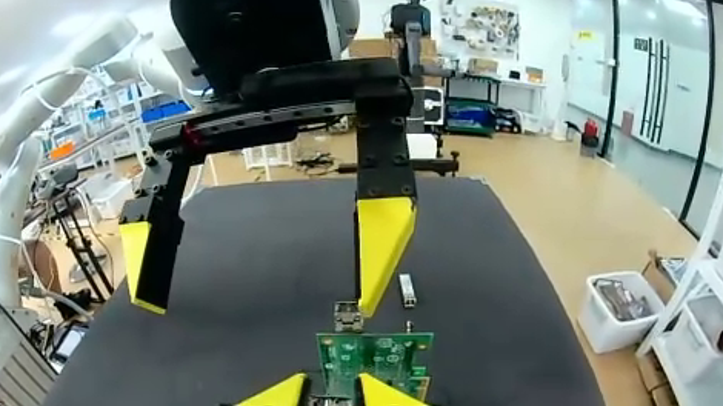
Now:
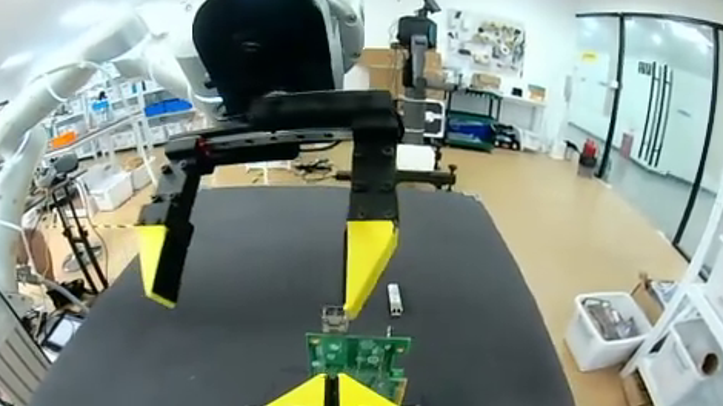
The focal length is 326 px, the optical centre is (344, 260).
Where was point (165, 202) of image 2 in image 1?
[149, 196]
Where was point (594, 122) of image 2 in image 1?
[593, 101]
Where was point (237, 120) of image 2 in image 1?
[226, 101]
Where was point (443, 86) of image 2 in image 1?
[441, 73]
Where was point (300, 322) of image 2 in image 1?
[310, 322]
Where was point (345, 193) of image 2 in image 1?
[350, 182]
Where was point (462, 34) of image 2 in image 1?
[455, 20]
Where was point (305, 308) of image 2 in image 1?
[314, 308]
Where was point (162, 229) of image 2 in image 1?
[145, 226]
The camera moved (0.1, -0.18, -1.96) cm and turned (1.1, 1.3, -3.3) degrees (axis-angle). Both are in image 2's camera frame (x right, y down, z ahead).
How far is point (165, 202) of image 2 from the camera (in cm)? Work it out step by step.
Same point in image 1: (149, 196)
Lens distortion: too large to triangulate
Depth by eye: about 15.0 cm
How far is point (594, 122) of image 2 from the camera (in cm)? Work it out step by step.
Same point in image 1: (593, 101)
Lens distortion: too large to triangulate
Depth by eye: about 302.2 cm
